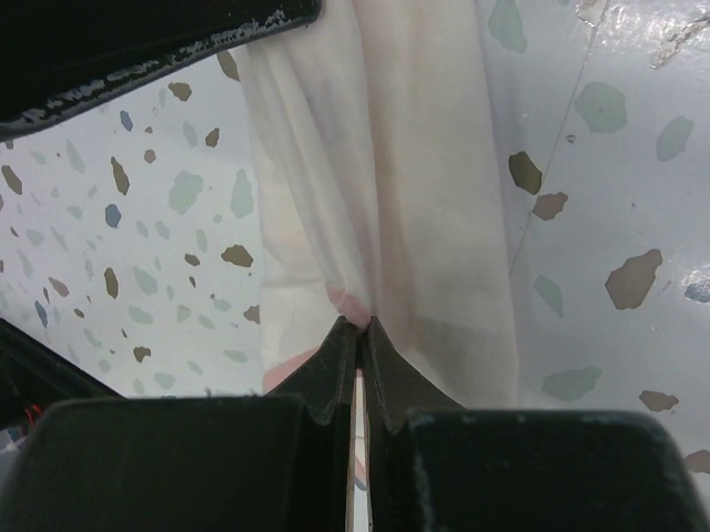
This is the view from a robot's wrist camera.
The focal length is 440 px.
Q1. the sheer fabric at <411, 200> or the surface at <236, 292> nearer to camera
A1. The sheer fabric at <411, 200>

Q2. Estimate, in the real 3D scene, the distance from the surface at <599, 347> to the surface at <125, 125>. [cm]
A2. 22.7 centimeters

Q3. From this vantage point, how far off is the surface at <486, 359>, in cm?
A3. 16.0 centimeters

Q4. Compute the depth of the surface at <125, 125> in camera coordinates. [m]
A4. 0.211 meters

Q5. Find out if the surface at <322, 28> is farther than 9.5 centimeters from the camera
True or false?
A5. True

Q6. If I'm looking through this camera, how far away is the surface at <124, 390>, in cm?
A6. 29.6 centimeters

